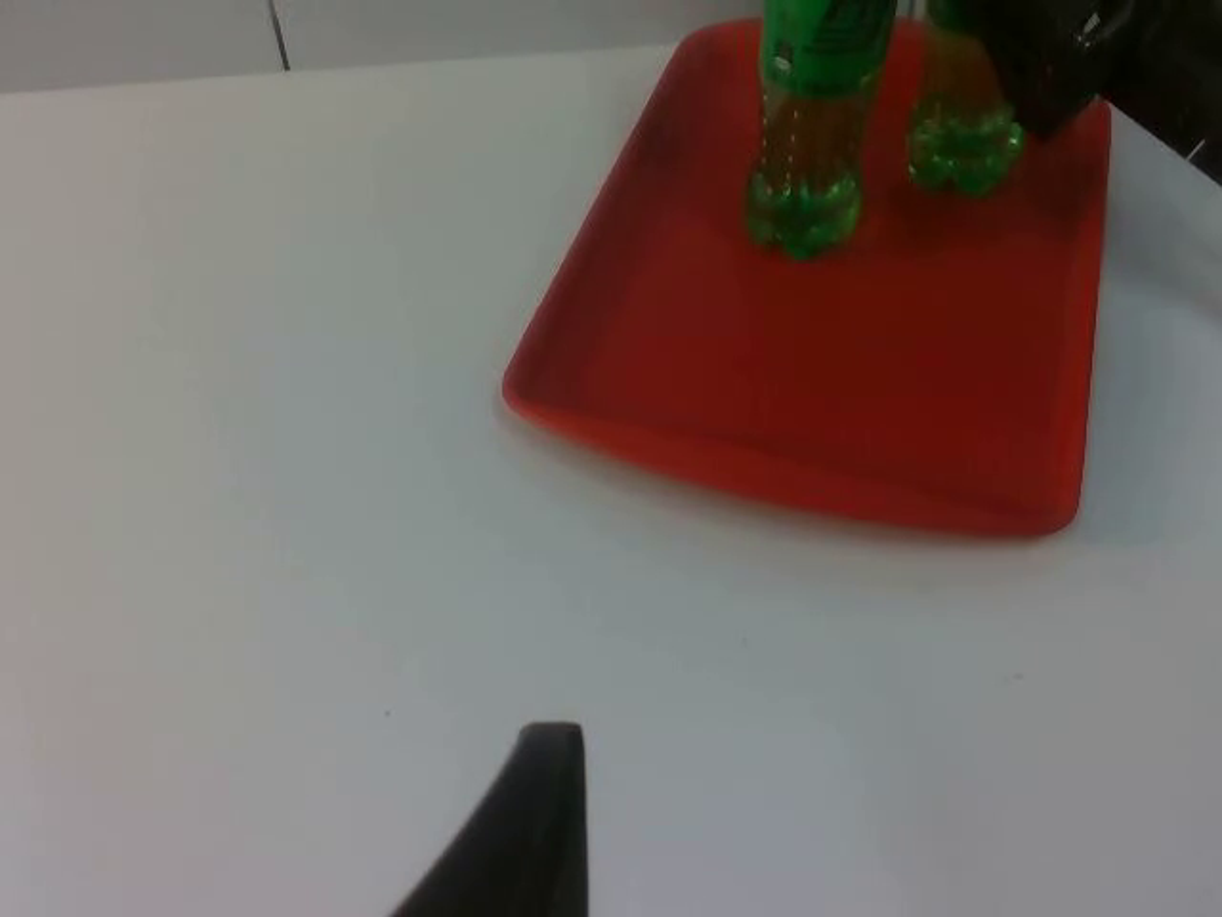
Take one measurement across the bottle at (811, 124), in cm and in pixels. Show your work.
Real span ≈ 4.8 cm
Edges: (763, 118), (863, 131)
Apparent span = √((863 - 763)² + (131 - 118)²) = 101 px
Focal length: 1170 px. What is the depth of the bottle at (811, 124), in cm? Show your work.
Depth = focal length × real span / apparent span = 1170 × 4.8 / 101 = 55.6 cm
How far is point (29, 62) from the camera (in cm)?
68.9
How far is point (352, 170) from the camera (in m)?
0.660
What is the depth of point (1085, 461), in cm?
52.5
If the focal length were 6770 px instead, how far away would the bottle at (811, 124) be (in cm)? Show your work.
Depth = focal length × real span / apparent span = 6770 × 4.8 / 101 = 321.7 cm
